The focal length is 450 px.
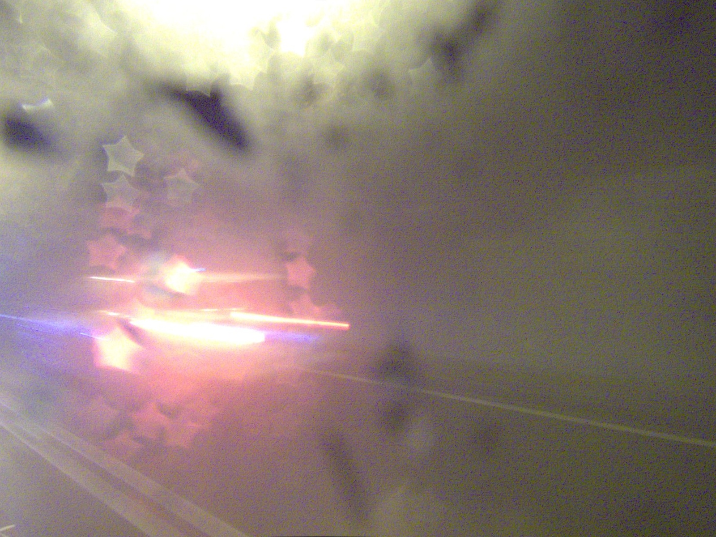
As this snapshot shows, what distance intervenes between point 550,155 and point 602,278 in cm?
172

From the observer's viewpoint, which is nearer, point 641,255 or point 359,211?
point 641,255

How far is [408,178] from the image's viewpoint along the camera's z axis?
763 cm

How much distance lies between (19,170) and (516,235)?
15.1m

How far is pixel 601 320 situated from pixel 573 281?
579 mm

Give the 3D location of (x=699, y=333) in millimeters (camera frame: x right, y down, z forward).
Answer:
(3830, 707, 5347)

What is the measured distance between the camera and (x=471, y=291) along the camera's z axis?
701 centimetres

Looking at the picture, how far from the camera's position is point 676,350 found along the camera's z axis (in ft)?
17.7

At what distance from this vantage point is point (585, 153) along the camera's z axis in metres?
6.07

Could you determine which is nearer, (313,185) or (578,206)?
(578,206)

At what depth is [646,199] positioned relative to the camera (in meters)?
5.71

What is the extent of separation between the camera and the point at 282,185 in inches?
366

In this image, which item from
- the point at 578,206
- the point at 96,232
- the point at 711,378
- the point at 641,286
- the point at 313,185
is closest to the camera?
the point at 711,378

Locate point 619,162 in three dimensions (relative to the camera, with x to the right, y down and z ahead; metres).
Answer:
(3.25, -1.29, 5.86)

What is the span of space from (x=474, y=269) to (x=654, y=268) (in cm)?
223

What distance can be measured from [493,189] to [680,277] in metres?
2.49

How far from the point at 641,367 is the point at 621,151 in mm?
2562

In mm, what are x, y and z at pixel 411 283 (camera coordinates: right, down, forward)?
(891, 238, 7610)

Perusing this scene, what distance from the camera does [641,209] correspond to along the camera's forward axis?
574 centimetres

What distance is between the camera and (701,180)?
17.6 feet

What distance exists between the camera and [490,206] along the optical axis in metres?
6.81

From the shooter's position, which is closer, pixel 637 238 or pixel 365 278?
pixel 637 238

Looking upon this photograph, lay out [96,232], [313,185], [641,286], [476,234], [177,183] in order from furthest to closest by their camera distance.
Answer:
[96,232] → [177,183] → [313,185] → [476,234] → [641,286]
